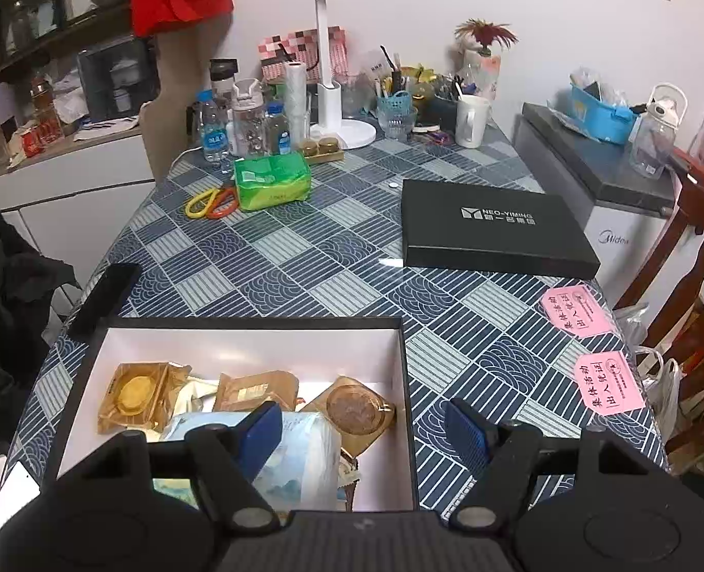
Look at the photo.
<question>Estimate how far from the lens the open black box seen at (254, 323) is. Write numbers in words.</question>
<answer>Thirty-six centimetres</answer>
<question>Compare the depth of the round wrapped cake seen at (357, 409) and the white lamp seen at (334, 93). Which is farther?</question>
<answer>The white lamp</answer>
<question>Say the depth of the mug seen at (472, 119). Write numbers in words.</question>
<answer>Eighty-two centimetres</answer>
<question>Say which is more distant from the camera: the green packet seen at (272, 180) or the pale blue tissue pack seen at (300, 460).</question>
<answer>The green packet</answer>
<question>How far does the camera sit from the spot at pixel (300, 103)? Write numbers in words.</question>
<answer>Seventy-nine centimetres</answer>
<question>Please report the distance between the lens and the spot at pixel (502, 8). Write numbers in words.</question>
<answer>Eighty-seven centimetres</answer>
<question>I need to know which of the spot at pixel (658, 109) and the spot at pixel (519, 91) is farther from the camera.</question>
<answer>The spot at pixel (519, 91)</answer>
